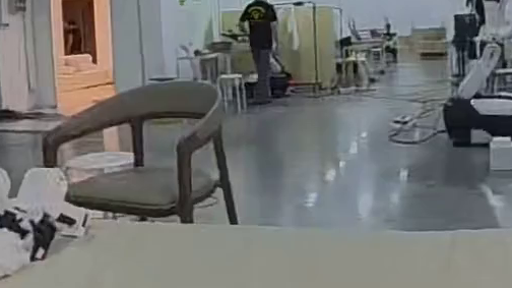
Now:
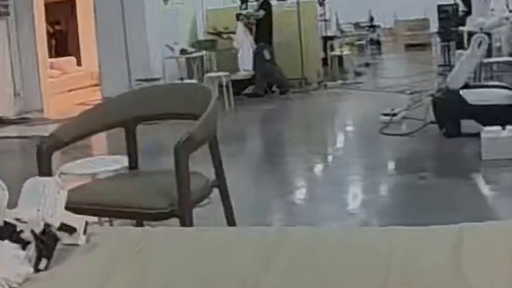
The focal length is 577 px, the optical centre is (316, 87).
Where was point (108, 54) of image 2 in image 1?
[123, 53]
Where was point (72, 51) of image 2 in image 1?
[88, 49]
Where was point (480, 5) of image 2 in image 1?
[493, 15]
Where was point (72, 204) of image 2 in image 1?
[74, 196]
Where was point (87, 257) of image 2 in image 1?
[83, 249]
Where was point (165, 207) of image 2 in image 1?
[166, 203]
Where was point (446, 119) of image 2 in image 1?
[456, 128]
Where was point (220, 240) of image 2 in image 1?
[216, 237]
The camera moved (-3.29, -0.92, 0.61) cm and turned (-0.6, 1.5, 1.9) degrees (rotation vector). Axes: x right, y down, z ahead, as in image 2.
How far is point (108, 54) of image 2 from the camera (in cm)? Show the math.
Match in image 1: (123, 53)
Lens distortion: too large to triangulate
Depth ≈ 750.1 cm
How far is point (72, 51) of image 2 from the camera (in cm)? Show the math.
Match in image 1: (88, 49)
Lens distortion: too large to triangulate
Depth ≈ 767.6 cm
